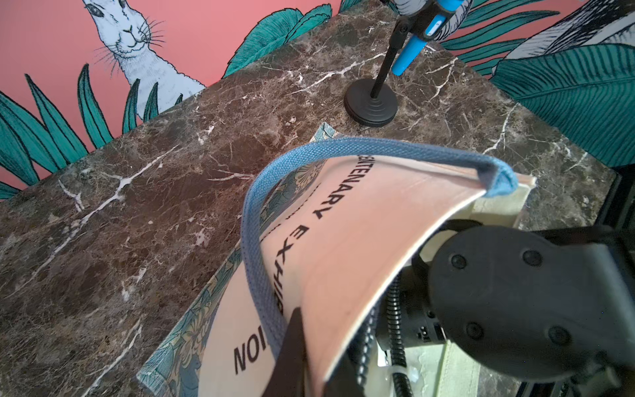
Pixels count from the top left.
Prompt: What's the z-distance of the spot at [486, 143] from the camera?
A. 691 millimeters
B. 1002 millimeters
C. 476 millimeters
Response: C

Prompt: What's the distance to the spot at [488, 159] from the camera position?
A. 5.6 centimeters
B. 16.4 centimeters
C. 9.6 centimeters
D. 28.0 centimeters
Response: C

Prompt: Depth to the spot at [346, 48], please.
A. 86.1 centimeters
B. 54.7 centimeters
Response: B

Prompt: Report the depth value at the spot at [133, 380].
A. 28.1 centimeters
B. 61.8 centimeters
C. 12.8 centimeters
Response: A

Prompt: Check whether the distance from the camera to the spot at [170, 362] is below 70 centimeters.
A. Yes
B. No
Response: A

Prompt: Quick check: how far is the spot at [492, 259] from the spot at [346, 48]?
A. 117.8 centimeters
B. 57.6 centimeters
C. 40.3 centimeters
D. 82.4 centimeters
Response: B

